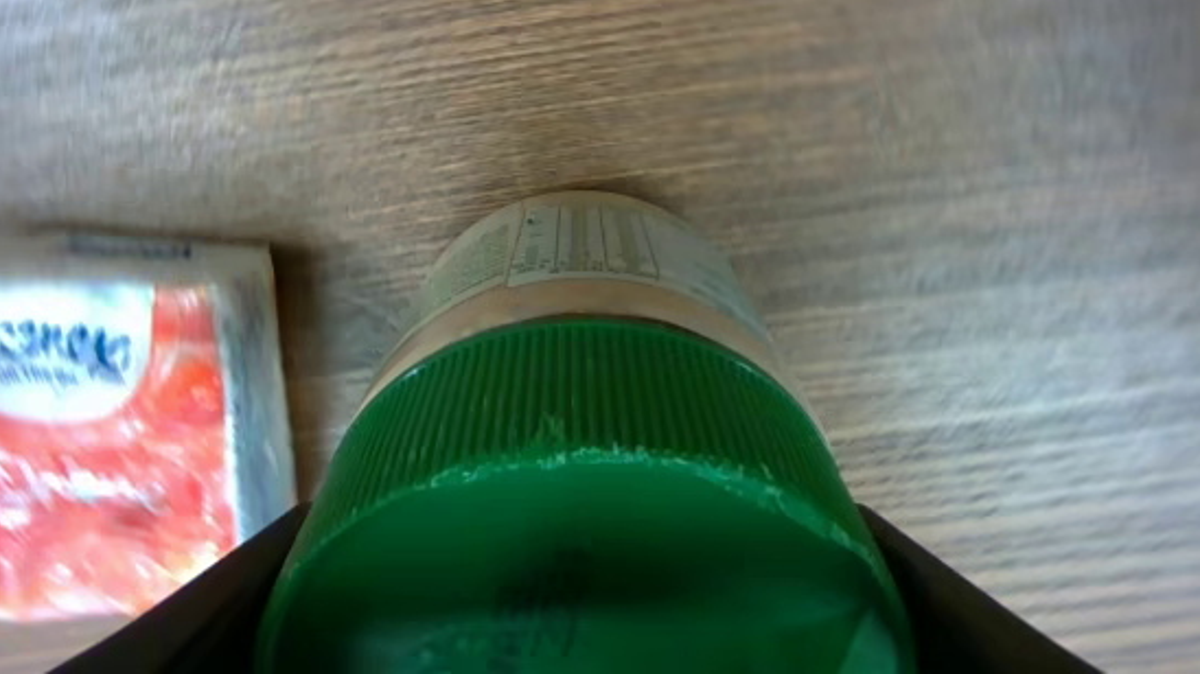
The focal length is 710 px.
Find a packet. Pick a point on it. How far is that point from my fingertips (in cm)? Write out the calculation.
Where the fingertips would meet: at (582, 538), depth ≈ 9.5 cm
Packet: at (93, 342), depth ≈ 11.5 cm
Forward = object depth − fingertip depth = 11.5 − 9.5 = 2.0 cm
Right of the fingertips ≈ -8.0 cm
Down from the fingertips ≈ -2.4 cm
Total distance = √(forward² + right² + down²) = √(2.0² + (-8.0)² + (-2.4)²) = 8.6 cm
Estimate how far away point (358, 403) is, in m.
0.152
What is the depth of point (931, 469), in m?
0.161
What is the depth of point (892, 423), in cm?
15.6
